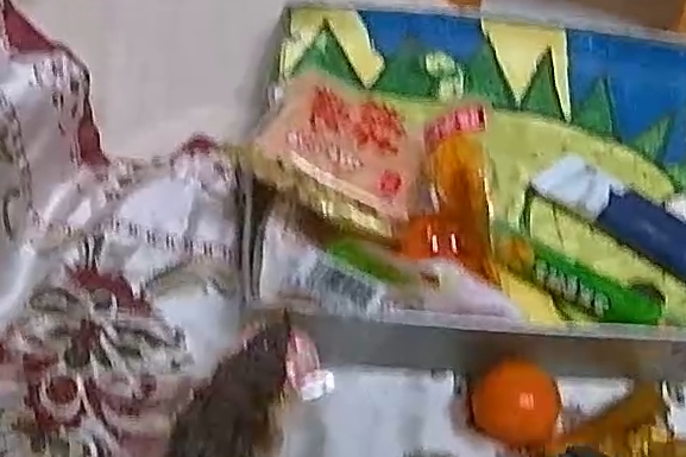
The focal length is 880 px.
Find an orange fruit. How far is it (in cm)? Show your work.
Position in the image: (515, 400)
Opposite edges: (506, 446), (527, 363)
Span in pixels = √((527 − 506)² + (446 − 363)²) = 86 px
True span ≈ 3.2 cm
Depth = focal length × true span ÷ span in pixels = 880 × 3.2 ÷ 86 = 32.7 cm
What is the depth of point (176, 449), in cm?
27.3
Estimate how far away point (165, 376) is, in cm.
31.5
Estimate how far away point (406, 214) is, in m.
0.36
